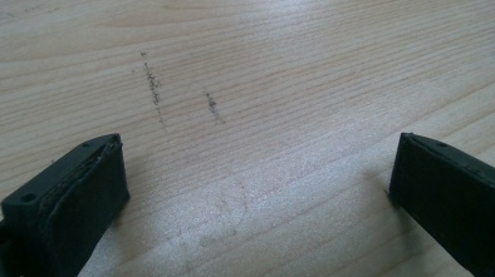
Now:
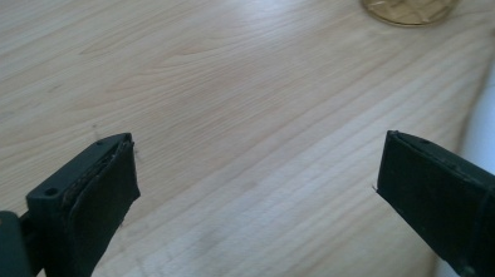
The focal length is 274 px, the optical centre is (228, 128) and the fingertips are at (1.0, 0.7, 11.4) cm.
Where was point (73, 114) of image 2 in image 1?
[109, 32]
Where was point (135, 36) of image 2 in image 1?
out of view
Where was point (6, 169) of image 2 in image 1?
out of view
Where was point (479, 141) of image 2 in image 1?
out of view
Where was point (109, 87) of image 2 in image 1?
[169, 2]
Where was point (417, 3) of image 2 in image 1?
out of view
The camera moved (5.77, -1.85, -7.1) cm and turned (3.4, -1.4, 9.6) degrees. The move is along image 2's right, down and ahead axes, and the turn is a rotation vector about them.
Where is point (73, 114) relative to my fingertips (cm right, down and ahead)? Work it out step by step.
In image 1: (109, 32)
Lens distortion: small
With the camera's turn undone = (109, 32) rotated by (-3.4, 1.4, -9.6) degrees = (106, 71)
Disparity in y = 71 - 114 = -43 px
Pixels from centre = 71 - 128 = -57 px
Depth = (focal length · move down - pixels from centre · move ahead) / disparity = (274 · (-1.85) - (-57) · (-7.1)) / (-43) = (-506.9 - 404.7) / (-43) = -911.6 / (-43) = 21.2 cm
Right of the camera = (x - centre x) · depth / focal length = (73 - 228) · 21.2 / 274 = -12.0 cm
Down from the camera = (y - centre y) · depth / focal length = (114 - 128) · 21.2 / 274 = -1.1 cm
Offset = (right, down, depth) - fingertips = (-12.0, -1.1, 21.2) - (1.0, 0.7, 11.4) = (-13.0, -1.8, 9.8) cm
Would closing now pinch that exact spot? no
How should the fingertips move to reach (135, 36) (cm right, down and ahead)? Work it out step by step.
In image 1: out of view, so can't triangulate
Depth by eye ≈ 24.2 cm
Right of the camera ≈ -8.4 cm
Down from the camera ≈ -8.1 cm
Offset = (right, down, depth) - fingertips = (-8.4, -8.1, 24.2) - (1.0, 0.7, 11.4) = (-9.4, -8.8, 12.8) cm
Would closing now pinch that exact spot? no
